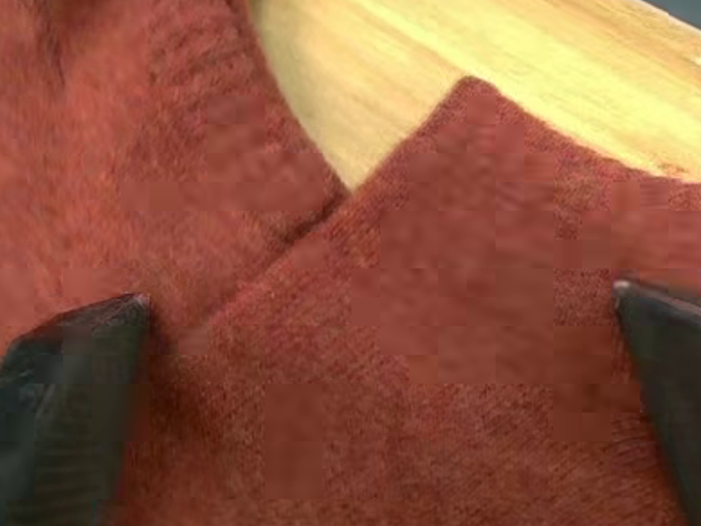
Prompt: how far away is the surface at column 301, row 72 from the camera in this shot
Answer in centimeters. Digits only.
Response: 11.9

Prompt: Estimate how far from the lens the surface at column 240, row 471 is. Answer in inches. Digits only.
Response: 3.6

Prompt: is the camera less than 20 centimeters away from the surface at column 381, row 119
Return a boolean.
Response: true

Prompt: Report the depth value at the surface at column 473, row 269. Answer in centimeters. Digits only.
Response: 10.5

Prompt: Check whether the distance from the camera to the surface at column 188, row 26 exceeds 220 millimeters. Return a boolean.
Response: false

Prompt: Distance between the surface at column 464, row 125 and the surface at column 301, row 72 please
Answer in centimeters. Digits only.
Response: 2.9

